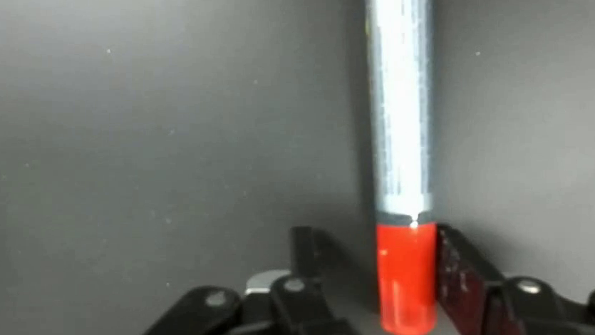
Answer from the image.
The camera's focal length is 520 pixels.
the marker @ (402,120) distance from viewpoint: 150 mm
the spot at pixel (162,107) distance from lens: 175 mm
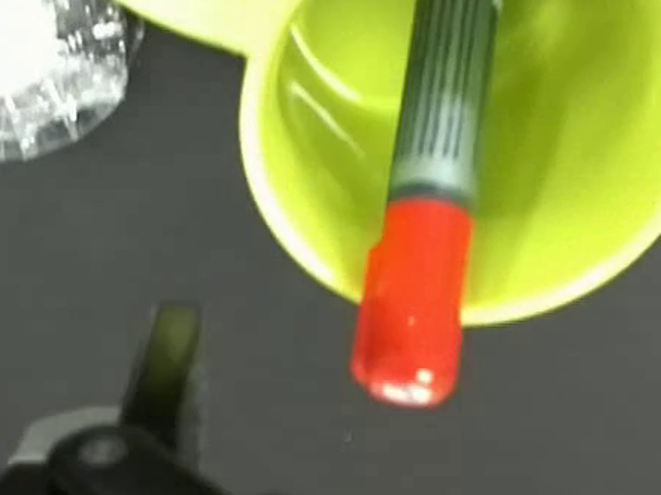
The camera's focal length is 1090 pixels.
the spot at pixel (390,431) distance from viewpoint: 365 mm
the marker @ (417,287) distance from lens: 200 mm
